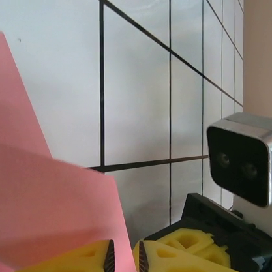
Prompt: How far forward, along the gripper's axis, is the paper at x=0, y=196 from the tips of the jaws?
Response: ~0.4 inches.

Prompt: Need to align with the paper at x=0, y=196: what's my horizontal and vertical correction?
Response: 1.9 inches to the left / 0.6 inches up.

